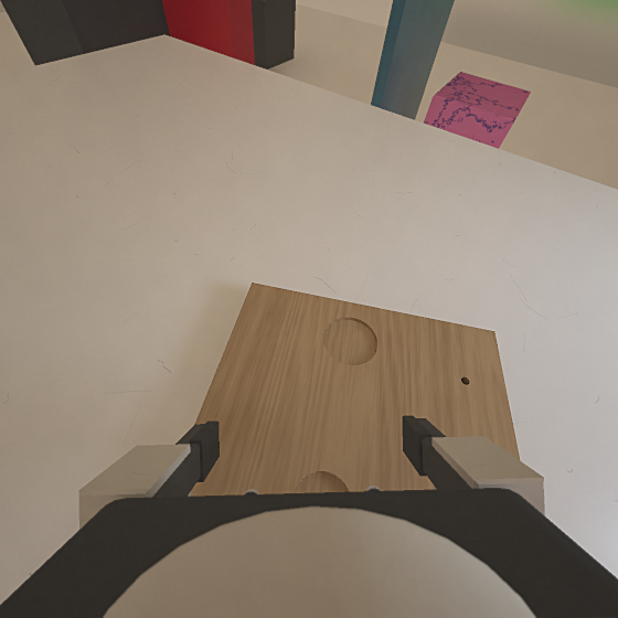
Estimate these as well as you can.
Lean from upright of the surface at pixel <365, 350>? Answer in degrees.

about 90°

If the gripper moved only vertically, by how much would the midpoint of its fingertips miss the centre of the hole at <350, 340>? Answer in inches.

about 3.4 inches

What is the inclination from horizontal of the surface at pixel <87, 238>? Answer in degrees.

about 0°

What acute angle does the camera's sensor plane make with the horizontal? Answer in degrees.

about 36°

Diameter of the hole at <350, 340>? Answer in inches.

about 1.7 inches

